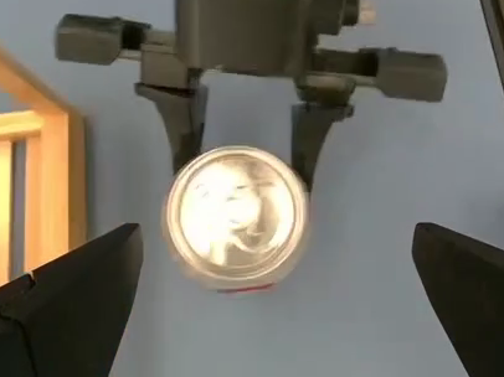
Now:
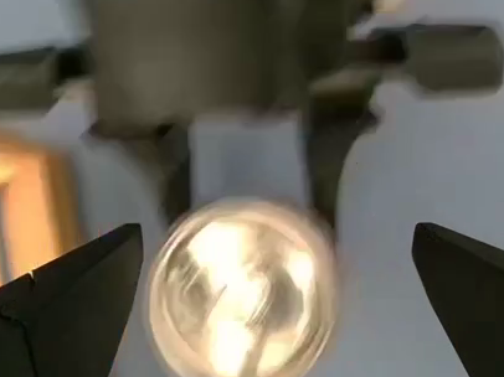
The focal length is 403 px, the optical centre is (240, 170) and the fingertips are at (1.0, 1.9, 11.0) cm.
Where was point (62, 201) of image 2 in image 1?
[77, 157]
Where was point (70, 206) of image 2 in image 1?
[82, 162]
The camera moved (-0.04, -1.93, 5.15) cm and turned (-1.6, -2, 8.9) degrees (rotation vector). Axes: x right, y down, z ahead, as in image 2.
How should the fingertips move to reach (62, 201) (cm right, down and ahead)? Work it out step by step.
In image 1: (77, 157)
Lens distortion: small
With the camera's turn undone = (77, 157) rotated by (1.6, 2, -8.9) degrees = (92, 170)
Parallax in y = 170 - 201 = -31 px
Pixels from centre = 170 - 170 = 0 px
Depth = (focal length * move down - pixels from centre * move ahead) / parallax = (403 * (-1.93) - 0 * 5.15) / (-31) = (-777.79 - 0) / (-31) = -777.79 / (-31) = 25.1 cm
Right of the camera = (x - centre x) * depth / focal length = (62 - 240) * 25.1 / 403 = -11.1 cm
Down from the camera = (y - centre y) * depth / focal length = (201 - 170) * 25.1 / 403 = 1.9 cm
From the fingertips = (right, down, depth) - fingertips = (-11.1, 1.9, 25.1) - (1.0, 1.9, 11.0) = (-12.1, 0.0, 14.1) cm
Between the fingers? no
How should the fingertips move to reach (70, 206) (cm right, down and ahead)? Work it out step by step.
In image 1: (82, 162)
Lens distortion: small
With the camera's turn undone = (82, 162) rotated by (1.6, 2, -8.9) degrees = (98, 174)
Parallax in y = 174 - 206 = -32 px
Pixels from centre = 174 - 170 = 4 px
Depth = (focal length * move down - pixels from centre * move ahead) / parallax = (403 * (-1.93) - 4 * 5.15) / (-32) = (-777.79 - 20.6) / (-32) = -798.39 / (-32) = 24.9 cm
Right of the camera = (x - centre x) * depth / focal length = (70 - 240) * 24.9 / 403 = -10.5 cm
Down from the camera = (y - centre y) * depth / focal length = (206 - 170) * 24.9 / 403 = 2.2 cm
From the fingertips = (right, down, depth) - fingertips = (-10.5, 2.2, 24.9) - (1.0, 1.9, 11.0) = (-11.5, 0.3, 13.9) cm
Between the fingers? no
